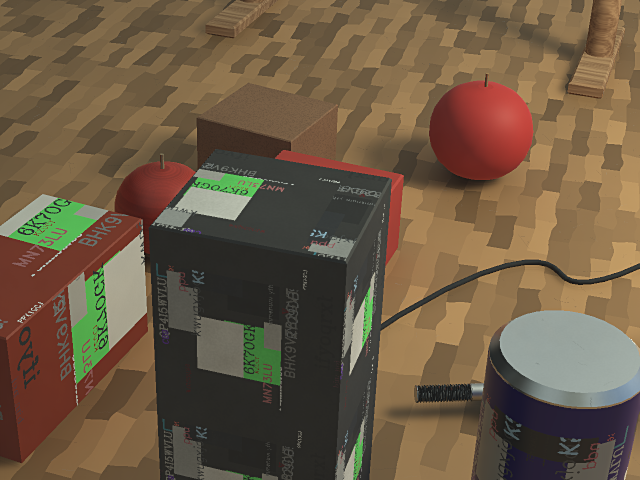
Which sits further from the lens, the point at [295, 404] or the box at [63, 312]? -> Between the box at [63, 312] and the point at [295, 404], the one lying at greater depth is the box at [63, 312].
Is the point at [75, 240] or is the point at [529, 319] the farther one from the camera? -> Of the point at [75, 240] and the point at [529, 319], the camera is farther from the point at [75, 240].
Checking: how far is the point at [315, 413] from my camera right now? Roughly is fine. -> The image puts the point at [315, 413] at a depth of 42 cm.
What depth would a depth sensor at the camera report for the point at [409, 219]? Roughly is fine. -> From the lens, the point at [409, 219] is about 82 cm away.
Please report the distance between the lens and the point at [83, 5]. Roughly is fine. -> From the viewpoint of this photo, the point at [83, 5] is 117 cm away.
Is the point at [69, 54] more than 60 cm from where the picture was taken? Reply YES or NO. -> YES
